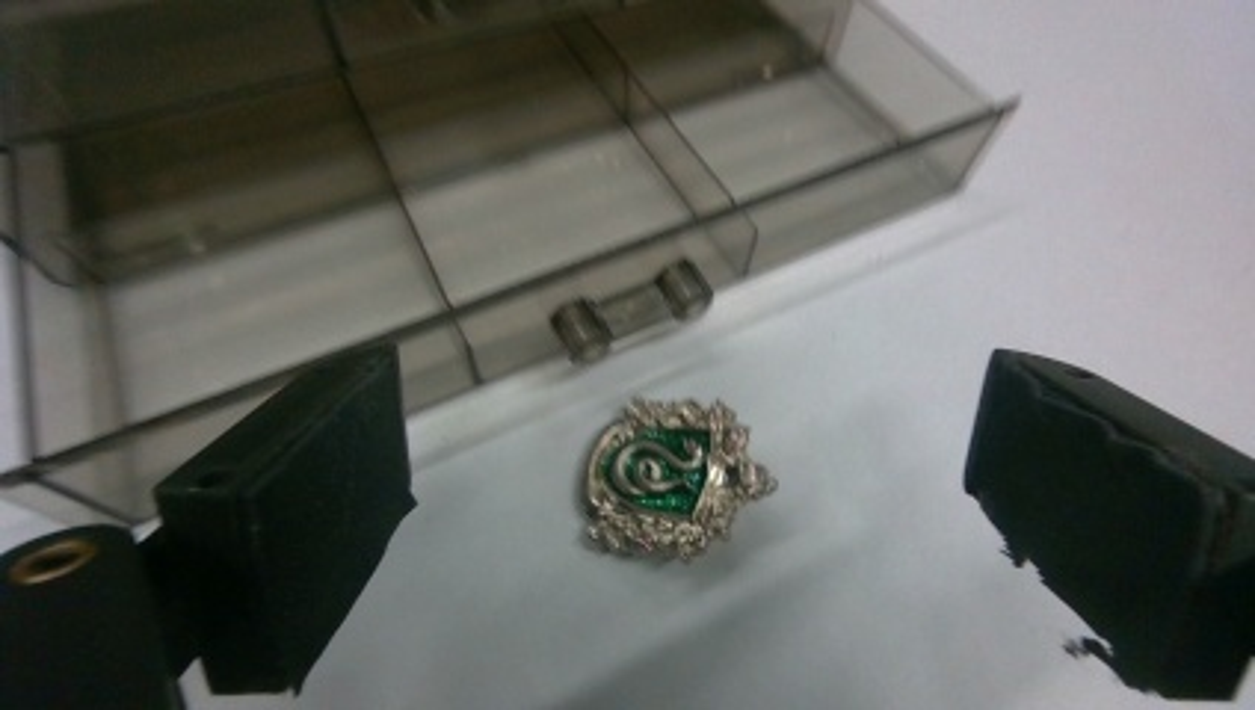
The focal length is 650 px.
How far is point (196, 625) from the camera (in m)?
0.064
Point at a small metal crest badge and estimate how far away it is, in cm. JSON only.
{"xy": [673, 477], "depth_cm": 12.8}
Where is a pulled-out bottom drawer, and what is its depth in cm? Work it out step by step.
Location: (489, 235)
Edge pixels: (25, 345), (959, 81)
Size in the image = √((959 − 25)² + (345 − 81)²) = 971 px
Actual size ≈ 24.8 cm
Depth = focal length × actual size / size in the image = 650 × 24.8 / 971 = 16.6 cm
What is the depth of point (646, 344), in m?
0.157
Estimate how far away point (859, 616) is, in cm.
12.5
